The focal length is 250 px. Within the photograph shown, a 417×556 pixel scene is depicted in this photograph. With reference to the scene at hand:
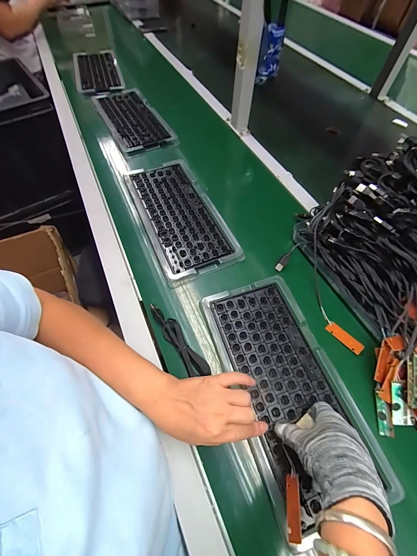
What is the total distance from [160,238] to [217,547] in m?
0.46

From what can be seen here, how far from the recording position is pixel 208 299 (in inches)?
17.08

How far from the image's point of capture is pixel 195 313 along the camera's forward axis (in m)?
0.44

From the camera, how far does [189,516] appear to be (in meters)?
0.30

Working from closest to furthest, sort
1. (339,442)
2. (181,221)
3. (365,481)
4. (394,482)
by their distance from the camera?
(365,481) < (339,442) < (394,482) < (181,221)

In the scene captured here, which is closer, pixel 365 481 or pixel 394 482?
pixel 365 481

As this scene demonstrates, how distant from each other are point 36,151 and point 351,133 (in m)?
1.24

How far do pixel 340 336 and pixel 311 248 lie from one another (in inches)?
6.66

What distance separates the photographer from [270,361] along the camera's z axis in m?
0.38

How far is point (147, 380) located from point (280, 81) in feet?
3.40

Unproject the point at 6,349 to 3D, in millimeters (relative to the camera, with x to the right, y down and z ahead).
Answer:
(-174, 62, 218)

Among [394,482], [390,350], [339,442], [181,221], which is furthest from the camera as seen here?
[181,221]

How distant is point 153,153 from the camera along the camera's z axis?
0.70 meters

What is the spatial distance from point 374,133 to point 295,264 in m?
0.70

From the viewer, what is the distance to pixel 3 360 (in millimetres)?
209

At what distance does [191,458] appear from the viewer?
12.58 inches

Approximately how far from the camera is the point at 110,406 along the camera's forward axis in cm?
29.1

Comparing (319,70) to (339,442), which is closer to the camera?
(339,442)

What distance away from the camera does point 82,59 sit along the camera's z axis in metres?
1.02

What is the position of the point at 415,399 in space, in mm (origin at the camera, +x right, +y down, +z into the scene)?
(283, 166, 346)

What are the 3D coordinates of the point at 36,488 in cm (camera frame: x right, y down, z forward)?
(-12.1, 14.8, 17.8)

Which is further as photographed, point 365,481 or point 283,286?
point 283,286

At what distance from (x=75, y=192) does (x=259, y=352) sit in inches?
45.18
